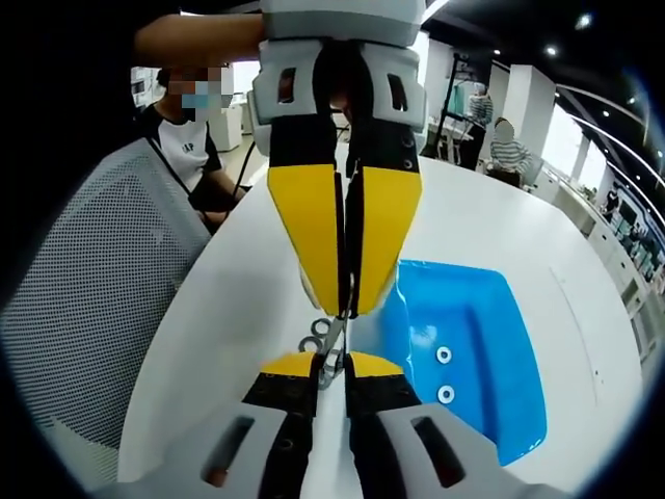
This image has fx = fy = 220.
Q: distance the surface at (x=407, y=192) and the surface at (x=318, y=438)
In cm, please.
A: approximately 15.6cm
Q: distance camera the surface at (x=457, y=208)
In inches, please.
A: approximately 14.4in
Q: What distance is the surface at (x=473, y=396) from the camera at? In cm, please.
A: approximately 12.9cm
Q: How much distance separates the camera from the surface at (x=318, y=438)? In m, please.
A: approximately 0.111m
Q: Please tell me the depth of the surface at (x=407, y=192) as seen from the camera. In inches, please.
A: approximately 2.6in
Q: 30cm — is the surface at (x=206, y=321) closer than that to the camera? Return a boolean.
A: true
